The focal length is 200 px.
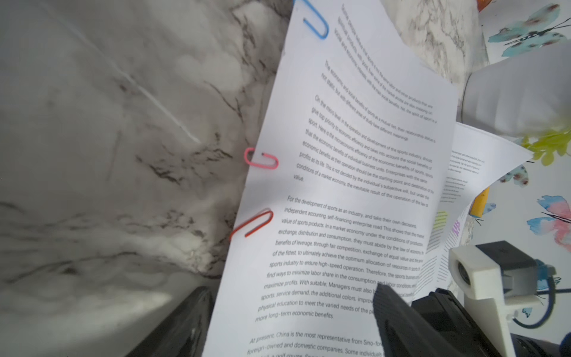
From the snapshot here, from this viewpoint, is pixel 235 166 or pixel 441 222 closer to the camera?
pixel 235 166

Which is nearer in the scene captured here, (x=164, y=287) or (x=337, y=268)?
(x=164, y=287)

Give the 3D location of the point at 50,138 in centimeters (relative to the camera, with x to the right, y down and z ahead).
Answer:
(-6.9, -1.2, 5.8)

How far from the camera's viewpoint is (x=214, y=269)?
0.318 ft

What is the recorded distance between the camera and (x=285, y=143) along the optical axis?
105mm

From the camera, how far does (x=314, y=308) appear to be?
0.130m

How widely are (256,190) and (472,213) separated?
0.698 metres

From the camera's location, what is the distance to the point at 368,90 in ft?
0.474

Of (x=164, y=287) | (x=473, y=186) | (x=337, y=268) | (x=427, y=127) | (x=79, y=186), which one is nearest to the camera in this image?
(x=79, y=186)

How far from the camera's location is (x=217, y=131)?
0.087 m

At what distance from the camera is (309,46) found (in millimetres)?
105

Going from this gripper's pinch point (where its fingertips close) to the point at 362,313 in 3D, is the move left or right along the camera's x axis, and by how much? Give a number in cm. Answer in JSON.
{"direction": "right", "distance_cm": 5.4}

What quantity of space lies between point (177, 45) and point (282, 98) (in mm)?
47

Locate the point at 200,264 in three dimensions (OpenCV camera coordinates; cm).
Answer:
(-4.0, 3.5, 9.2)

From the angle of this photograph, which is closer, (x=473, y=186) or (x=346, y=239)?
(x=346, y=239)

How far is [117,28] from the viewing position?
6.3 cm

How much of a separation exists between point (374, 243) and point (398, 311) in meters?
0.089

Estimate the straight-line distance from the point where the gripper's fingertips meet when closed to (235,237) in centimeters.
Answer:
3.6

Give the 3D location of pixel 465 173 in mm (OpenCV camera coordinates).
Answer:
(308, -13, 347)

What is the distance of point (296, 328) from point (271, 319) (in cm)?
2.1

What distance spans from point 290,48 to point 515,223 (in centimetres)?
95.0

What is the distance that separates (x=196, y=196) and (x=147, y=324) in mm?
53

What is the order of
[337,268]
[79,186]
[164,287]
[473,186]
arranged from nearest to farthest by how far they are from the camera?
[79,186], [164,287], [337,268], [473,186]

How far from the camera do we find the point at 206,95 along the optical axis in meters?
0.082

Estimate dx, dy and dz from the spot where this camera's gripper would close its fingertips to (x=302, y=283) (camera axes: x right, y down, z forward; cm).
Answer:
(0.9, 0.8, 2.9)

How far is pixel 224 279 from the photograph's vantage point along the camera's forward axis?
95mm

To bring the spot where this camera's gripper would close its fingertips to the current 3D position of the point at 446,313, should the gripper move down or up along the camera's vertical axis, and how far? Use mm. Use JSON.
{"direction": "down", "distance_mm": 71}
